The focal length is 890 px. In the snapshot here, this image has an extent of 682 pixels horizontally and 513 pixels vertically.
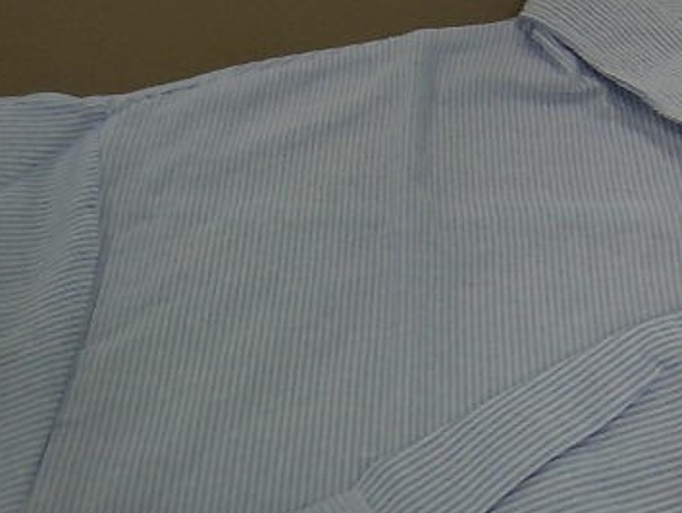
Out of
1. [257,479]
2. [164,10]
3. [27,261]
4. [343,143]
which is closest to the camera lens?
[257,479]

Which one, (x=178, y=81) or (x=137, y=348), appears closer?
(x=137, y=348)

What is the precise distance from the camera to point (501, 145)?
344 mm

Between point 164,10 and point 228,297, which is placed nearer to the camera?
point 228,297

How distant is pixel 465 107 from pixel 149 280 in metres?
0.141

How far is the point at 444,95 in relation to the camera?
1.178 feet

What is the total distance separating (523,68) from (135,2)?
171mm

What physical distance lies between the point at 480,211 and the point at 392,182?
35mm

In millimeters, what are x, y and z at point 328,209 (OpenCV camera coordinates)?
(-5, -17, 327)

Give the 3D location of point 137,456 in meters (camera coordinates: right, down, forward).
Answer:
(-0.063, 0.062, 0.275)

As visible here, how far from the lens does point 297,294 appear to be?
0.308 metres

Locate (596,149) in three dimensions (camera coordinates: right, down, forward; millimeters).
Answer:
(98, -41, 341)

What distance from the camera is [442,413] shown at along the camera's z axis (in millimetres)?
279

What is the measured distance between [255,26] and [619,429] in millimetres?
228

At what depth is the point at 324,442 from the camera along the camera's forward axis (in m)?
0.275

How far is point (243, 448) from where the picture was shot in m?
0.275

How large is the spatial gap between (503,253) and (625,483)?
9.0 cm

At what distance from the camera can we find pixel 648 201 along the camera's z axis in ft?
1.064

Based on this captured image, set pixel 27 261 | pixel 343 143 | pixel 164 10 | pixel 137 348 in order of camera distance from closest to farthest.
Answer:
pixel 137 348, pixel 27 261, pixel 343 143, pixel 164 10

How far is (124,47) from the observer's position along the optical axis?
38.4 centimetres

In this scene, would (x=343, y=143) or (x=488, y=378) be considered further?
(x=343, y=143)

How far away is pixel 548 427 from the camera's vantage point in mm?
271

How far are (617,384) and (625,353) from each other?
1.2 centimetres
